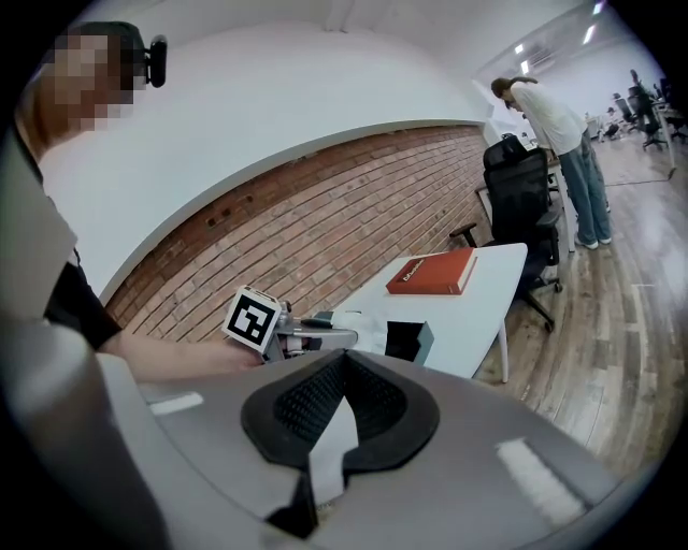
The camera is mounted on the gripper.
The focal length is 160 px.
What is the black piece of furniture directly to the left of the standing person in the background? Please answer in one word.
Chair

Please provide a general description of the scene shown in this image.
The wide-angle view shows an office with a brick-patterned lower wall, a wood-look floor and a table holding a flat reddish-orange object and a dark open box. A person with a pixelated face is at the left edge, with an arm extending towards a device bearing a black-and-white marker, while another person leans forward near office furniture on the right. Part of a grey gripper fills the foreground.

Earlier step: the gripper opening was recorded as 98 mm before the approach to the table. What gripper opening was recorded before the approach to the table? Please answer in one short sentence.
The recorded gripper opening was 98 mm.

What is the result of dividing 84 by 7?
The result is 12.

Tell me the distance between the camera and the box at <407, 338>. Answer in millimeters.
approx. 303 millimeters

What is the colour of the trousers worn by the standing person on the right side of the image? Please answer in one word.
Blue

